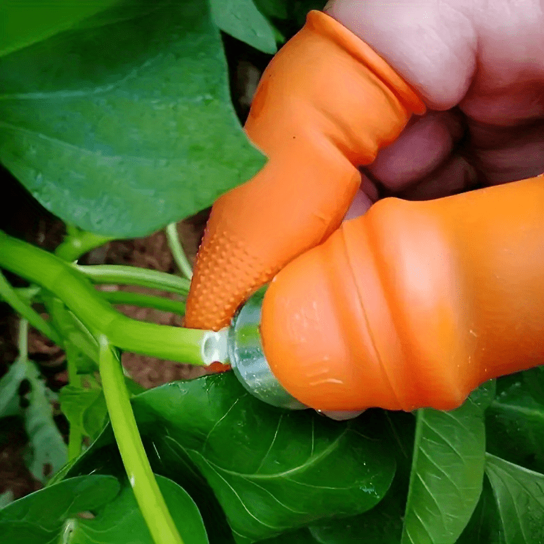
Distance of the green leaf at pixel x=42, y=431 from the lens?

9.0 inches

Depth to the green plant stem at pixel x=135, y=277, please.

8.3 inches

